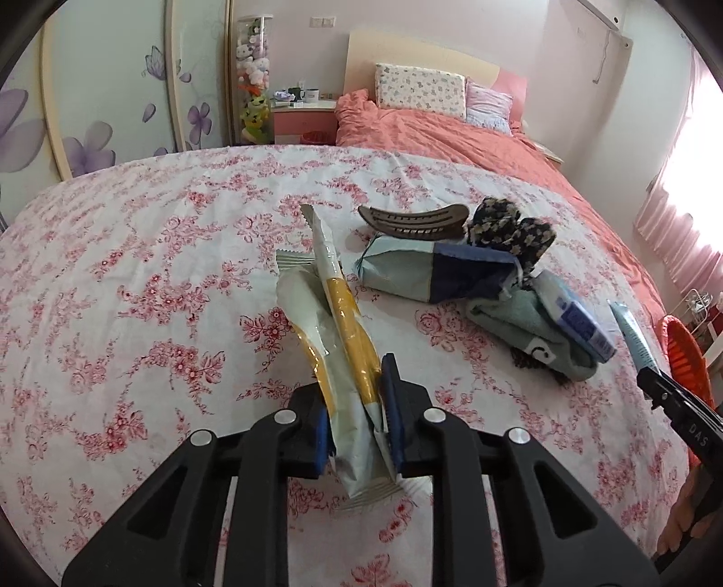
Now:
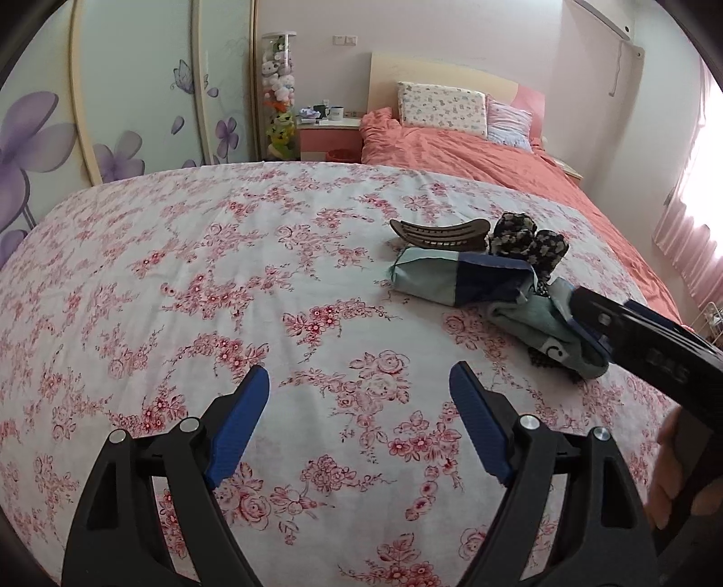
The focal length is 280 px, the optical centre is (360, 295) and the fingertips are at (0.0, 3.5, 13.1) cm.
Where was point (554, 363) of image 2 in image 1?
[540, 365]
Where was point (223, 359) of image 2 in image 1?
[178, 370]
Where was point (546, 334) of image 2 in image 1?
[532, 333]
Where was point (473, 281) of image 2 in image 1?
[451, 275]
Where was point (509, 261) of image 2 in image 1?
[491, 252]
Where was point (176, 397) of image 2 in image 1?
[135, 413]
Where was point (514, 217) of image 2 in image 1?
[496, 203]
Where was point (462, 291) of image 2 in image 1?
[438, 287]
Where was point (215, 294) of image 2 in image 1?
[170, 296]
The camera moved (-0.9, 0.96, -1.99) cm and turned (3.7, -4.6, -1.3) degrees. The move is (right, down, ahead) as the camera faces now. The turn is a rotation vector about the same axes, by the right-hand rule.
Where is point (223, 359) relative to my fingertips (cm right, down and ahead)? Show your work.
In image 1: (178, 370)
Lens distortion: too large to triangulate
Depth ≈ 15.6 cm
Right of the camera ≈ -8.6 cm
Down from the camera ≈ 4.0 cm
Offset = (right, down, depth) - fingertips = (-8.6, 4.0, 15.6) - (0.0, 3.5, 13.1) = (-8.6, 0.5, 2.5) cm
Would the fingertips close on that exact spot? no
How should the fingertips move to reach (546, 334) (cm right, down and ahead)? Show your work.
In image 1: (532, 333)
Lens distortion: large, but it has little effect on this depth
Without the rotation = (532, 333) rotated by (-3.7, 4.6, 1.3) degrees = (566, 359)
Parallax in y = 359 - 334 = 25 px
Pixels from centre = 359 - 295 = 64 px
Depth = (focal length · move down - pixels from centre · move ahead) / parallax = (280 · 0.96 - 64 · (-1.99)) / 25 = (268.8 - (-127.36)) / 25 = 396.16 / 25 = 15.8 cm
Right of the camera ≈ 12.7 cm
Down from the camera ≈ 2.7 cm
Offset = (right, down, depth) - fingertips = (12.7, 2.7, 15.8) - (0.0, 3.5, 13.1) = (12.7, -0.8, 2.7) cm
Would the fingertips close on that exact spot? no
